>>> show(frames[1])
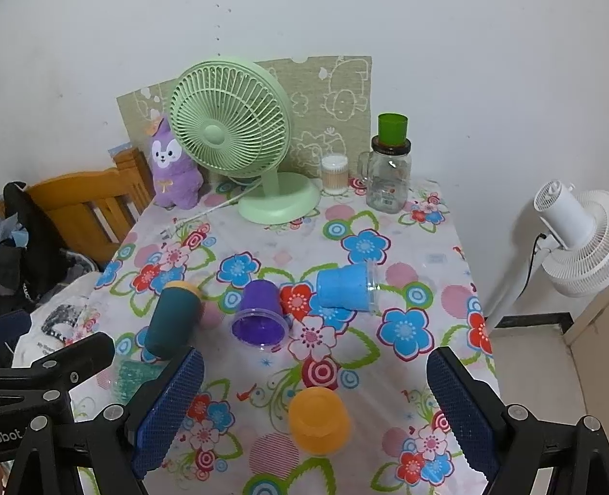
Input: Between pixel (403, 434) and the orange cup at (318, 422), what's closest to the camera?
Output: the orange cup at (318, 422)
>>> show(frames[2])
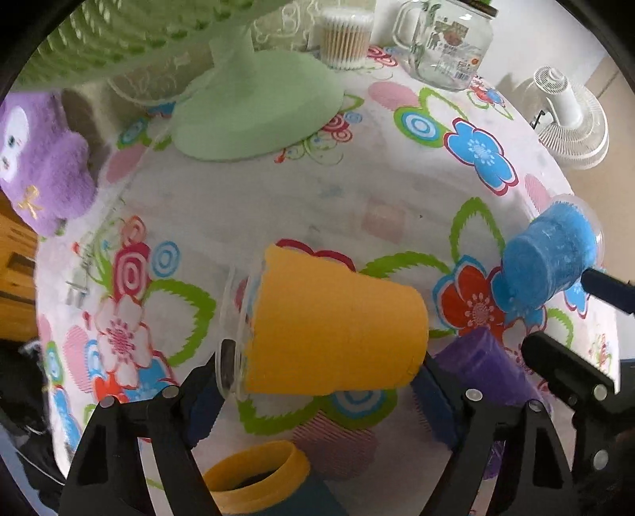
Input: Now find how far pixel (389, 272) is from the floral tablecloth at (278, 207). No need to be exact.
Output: 9 cm
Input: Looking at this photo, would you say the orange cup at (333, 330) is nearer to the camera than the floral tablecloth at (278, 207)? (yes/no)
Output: yes
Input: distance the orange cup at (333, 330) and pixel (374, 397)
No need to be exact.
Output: 8 cm
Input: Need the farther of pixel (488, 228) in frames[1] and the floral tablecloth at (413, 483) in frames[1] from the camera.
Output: pixel (488, 228) in frames[1]
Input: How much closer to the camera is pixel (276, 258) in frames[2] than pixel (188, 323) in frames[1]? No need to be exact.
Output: 30 cm
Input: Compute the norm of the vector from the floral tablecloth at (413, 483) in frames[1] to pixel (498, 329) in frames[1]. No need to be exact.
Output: 116 cm
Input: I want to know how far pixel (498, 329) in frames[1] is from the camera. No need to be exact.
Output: 110 cm
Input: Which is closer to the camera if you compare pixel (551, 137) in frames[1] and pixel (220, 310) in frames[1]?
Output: pixel (220, 310) in frames[1]
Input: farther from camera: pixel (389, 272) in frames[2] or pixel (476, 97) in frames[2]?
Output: pixel (476, 97) in frames[2]
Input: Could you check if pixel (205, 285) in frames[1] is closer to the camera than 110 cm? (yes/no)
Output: yes
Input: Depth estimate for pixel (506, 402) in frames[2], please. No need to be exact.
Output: 8 cm
